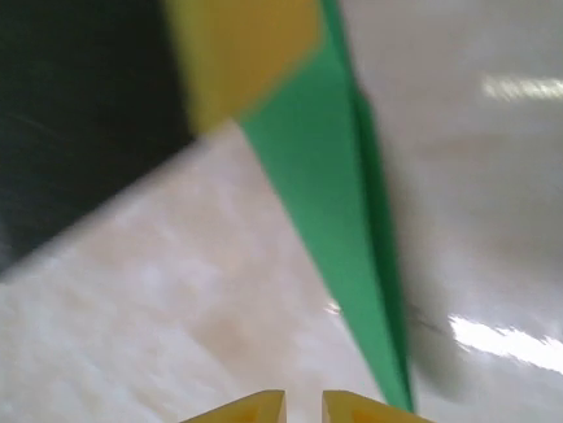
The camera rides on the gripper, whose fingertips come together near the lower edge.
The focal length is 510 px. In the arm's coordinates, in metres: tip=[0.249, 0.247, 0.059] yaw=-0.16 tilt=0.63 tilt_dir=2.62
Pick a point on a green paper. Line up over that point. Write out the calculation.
Green paper: pixel (311, 136)
Spot straight below the gripper: (417, 314)
Gap right in the image ≈ -0.033 m
Gap up in the image ≈ 0.046 m
Image right, in the arm's axes = (cos(yaw), sin(yaw)) = (cos(-0.16), sin(-0.16)) = (0.987, -0.159)
Image up, in the arm's axes = (-sin(yaw), cos(yaw)) = (0.159, 0.987)
Move = gap right * image right + gap up * image up = -0.033 * (0.987, -0.159) + 0.046 * (0.159, 0.987) = (-0.025, 0.051) m
Goal = tip + move = (0.249, 0.247) + (-0.025, 0.051) = (0.224, 0.298) m
Distance to move = sqrt((-0.025)^2 + 0.051^2) = 0.057 m
Lined up before the move (within 0.02 m)? 0.057 >= 0.02, so no
